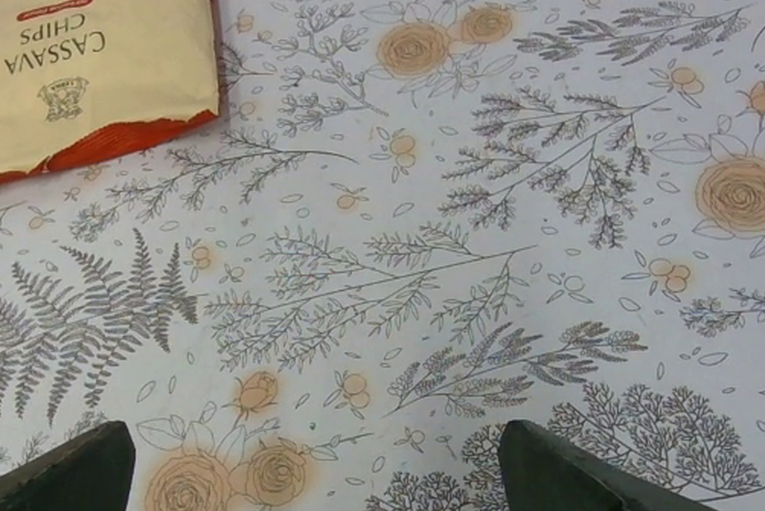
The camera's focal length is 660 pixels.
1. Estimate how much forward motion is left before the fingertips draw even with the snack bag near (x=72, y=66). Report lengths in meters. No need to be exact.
0.29 meters
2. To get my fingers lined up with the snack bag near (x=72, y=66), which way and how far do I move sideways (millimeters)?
left 144 millimeters
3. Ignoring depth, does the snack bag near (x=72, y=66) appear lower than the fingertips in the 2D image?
no
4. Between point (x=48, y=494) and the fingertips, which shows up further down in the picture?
point (x=48, y=494)
